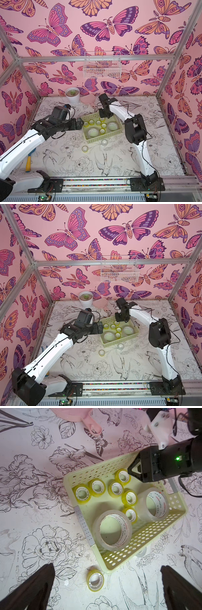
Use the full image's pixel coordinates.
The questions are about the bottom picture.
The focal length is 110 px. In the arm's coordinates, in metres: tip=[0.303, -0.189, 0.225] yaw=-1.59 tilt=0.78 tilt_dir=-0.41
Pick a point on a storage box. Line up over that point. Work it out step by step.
Storage box: pixel (134, 541)
Where the gripper would land: (77, 548)
Gap right in the picture ≈ 0.141 m
Gap up in the picture ≈ 0.015 m
Picture right, in the arm's axes = (cos(yaw), sin(yaw)) = (cos(-1.59), sin(-1.59)) = (-0.019, -1.000)
Picture up, in the arm's axes = (-sin(yaw), cos(yaw)) = (1.000, -0.019)
Move = gap right × picture right + gap up × picture up = 0.141 × (-0.019, -1.000) + 0.015 × (1.000, -0.019) = (0.012, -0.141) m
Target = tip + move = (0.303, -0.189) + (0.012, -0.141) = (0.315, -0.330) m
Length of the move = √(0.012² + (-0.141)²) = 0.142 m
Lined up before the move (within 0.02 m)? 0.142 ≥ 0.02, so no
